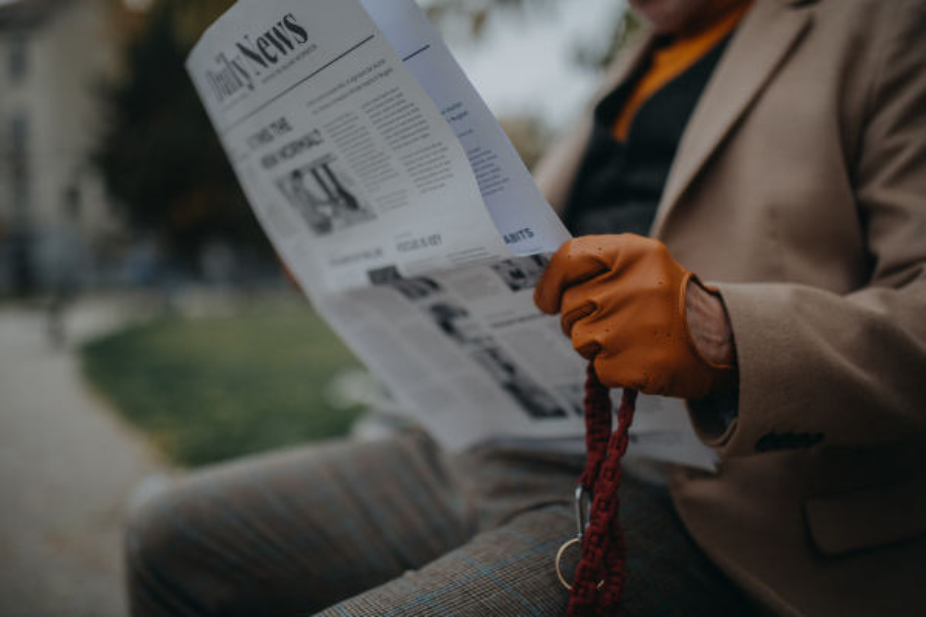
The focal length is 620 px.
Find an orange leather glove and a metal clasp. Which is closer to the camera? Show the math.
Orange leather glove: at (630, 315), depth ≈ 34.7 cm
Metal clasp: at (579, 529), depth ≈ 40.2 cm
Compare the depths: 34.7 < 40.2
Closer: orange leather glove
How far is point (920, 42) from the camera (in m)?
0.42
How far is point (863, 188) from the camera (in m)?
0.43
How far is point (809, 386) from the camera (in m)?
0.37
